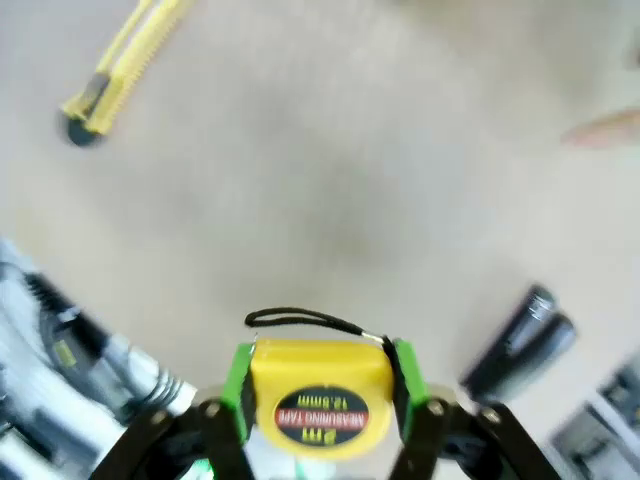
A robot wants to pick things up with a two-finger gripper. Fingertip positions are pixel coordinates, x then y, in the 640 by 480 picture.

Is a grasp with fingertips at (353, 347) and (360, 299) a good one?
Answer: Yes

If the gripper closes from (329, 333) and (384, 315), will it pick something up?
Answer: No

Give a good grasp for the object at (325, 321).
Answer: [[345, 348], [369, 300]]

